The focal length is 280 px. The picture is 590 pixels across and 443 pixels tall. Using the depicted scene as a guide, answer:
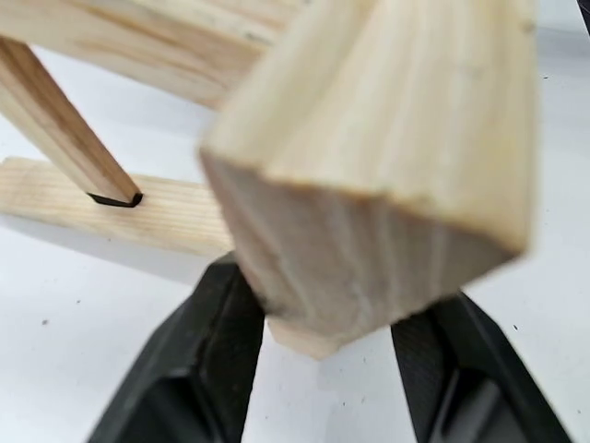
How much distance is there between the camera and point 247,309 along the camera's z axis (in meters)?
0.069

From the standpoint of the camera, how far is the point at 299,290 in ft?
0.211

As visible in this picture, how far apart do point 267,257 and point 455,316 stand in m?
0.044

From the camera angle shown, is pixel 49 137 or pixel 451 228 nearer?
pixel 451 228

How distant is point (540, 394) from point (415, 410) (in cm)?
2.7

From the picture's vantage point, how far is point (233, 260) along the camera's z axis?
0.229 ft

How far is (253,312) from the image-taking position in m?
0.073

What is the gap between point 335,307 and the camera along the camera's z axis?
6.7cm

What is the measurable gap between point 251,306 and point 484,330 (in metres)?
0.054

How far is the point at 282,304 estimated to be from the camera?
0.240ft

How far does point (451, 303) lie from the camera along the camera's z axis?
0.215ft

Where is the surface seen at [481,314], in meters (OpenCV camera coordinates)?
(0.041, 0.018, 0.064)

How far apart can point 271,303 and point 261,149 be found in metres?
0.046

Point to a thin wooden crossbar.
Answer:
(64, 129)

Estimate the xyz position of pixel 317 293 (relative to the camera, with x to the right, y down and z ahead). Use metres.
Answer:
(0.003, 0.013, 0.063)

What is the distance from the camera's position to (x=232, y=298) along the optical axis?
6.2cm
